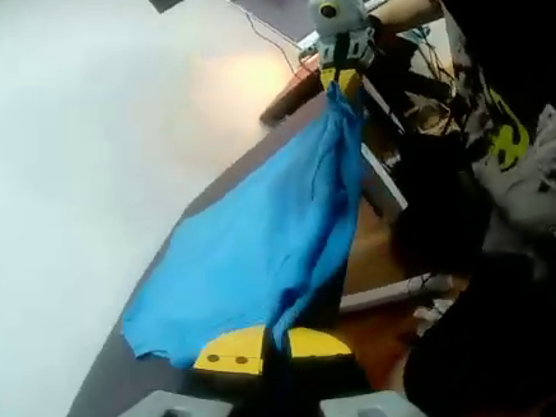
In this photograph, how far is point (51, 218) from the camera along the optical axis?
1.885 ft

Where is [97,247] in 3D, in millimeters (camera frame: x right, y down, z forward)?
(-531, 116, 659)

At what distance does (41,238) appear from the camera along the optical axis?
1.752 feet

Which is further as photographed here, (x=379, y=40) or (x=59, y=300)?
(x=59, y=300)

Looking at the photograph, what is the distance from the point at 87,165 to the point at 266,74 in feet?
4.516

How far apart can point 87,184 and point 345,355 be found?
2.888 feet

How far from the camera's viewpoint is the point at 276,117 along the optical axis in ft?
4.735

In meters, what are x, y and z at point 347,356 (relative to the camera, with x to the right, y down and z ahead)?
(0.024, 0.049, 0.078)

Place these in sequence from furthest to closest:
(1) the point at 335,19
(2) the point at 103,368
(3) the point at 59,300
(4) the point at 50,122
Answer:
(4) the point at 50,122
(3) the point at 59,300
(2) the point at 103,368
(1) the point at 335,19

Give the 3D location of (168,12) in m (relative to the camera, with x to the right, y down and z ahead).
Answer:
(-0.667, -1.215, 1.233)

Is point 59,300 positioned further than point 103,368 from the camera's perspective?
Yes

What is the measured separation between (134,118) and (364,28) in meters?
0.899

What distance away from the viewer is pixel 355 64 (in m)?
0.295

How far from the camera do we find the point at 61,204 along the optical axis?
610 mm

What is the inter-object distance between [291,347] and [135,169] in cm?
91.7

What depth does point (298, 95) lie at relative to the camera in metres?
1.324

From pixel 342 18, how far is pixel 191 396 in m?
0.402

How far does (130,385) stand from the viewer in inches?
10.97

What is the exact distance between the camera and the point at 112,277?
66.1 centimetres

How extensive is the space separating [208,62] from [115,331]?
4.469 feet

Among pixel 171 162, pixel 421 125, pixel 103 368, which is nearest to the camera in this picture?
pixel 103 368

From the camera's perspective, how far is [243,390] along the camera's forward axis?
63 millimetres

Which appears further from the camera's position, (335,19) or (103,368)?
(103,368)
